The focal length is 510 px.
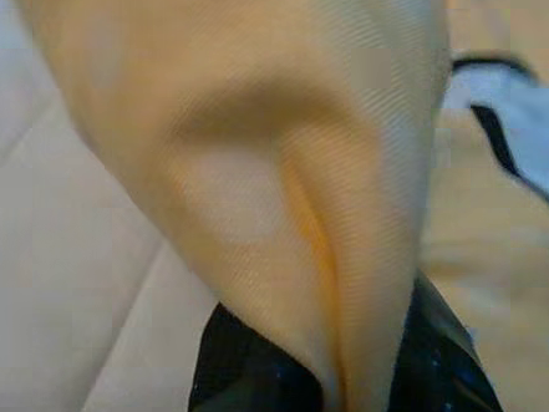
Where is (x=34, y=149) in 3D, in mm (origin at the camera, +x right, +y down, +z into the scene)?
(-118, -28, 248)

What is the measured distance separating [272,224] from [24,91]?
256mm

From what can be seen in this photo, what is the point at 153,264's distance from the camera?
0.745ft

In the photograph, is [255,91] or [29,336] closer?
[255,91]

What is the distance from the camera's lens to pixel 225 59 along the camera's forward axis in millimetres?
63

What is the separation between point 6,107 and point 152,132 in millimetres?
234

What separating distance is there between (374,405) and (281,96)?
0.039 m

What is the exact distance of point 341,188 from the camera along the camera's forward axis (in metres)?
0.060

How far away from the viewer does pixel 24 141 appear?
9.88 inches

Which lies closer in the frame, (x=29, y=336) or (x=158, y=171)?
(x=158, y=171)

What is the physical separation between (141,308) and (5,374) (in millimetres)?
56

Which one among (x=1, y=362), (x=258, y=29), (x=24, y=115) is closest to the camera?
(x=258, y=29)

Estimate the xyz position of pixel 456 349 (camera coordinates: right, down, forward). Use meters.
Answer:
(0.022, 0.017, 0.061)

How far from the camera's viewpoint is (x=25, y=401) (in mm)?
199

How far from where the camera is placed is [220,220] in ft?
0.210

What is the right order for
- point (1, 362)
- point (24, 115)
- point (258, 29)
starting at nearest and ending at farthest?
point (258, 29)
point (1, 362)
point (24, 115)

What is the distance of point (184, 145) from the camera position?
0.066 meters

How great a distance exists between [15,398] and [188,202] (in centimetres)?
17.6

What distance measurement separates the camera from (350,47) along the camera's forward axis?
6.1 cm

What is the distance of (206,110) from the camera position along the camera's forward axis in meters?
0.064

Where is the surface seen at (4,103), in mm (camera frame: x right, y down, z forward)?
(-142, -54, 265)

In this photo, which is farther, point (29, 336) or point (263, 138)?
point (29, 336)

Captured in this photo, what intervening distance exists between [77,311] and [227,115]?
0.177 m
